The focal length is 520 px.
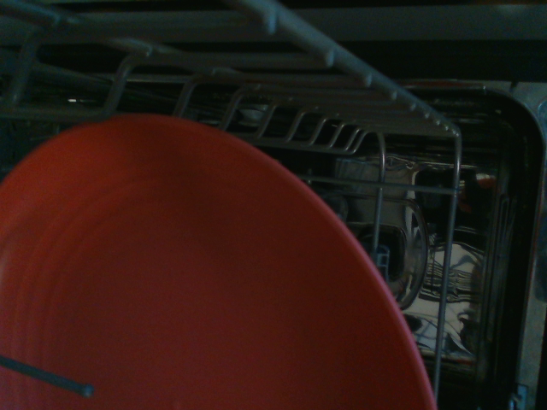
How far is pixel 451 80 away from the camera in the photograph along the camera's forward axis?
344 mm

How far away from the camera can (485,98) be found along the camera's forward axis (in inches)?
13.74

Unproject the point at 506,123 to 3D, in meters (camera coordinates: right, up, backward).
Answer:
(0.158, 0.052, -0.357)

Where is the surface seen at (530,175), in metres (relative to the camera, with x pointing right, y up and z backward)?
(0.171, 0.016, -0.349)

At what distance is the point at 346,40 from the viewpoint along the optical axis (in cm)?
36.0

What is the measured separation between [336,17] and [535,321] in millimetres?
241

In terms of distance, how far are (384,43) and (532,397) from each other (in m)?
0.26

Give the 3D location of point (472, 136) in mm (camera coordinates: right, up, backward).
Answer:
(144, 47, -382)

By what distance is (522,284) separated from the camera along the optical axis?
349 millimetres

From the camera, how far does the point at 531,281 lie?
0.34 meters

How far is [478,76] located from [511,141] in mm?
57

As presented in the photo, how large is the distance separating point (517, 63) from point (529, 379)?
20.5 centimetres

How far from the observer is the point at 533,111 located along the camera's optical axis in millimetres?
335

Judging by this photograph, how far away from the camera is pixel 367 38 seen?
0.35m

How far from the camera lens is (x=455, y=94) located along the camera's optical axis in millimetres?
354

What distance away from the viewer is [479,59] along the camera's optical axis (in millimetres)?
332
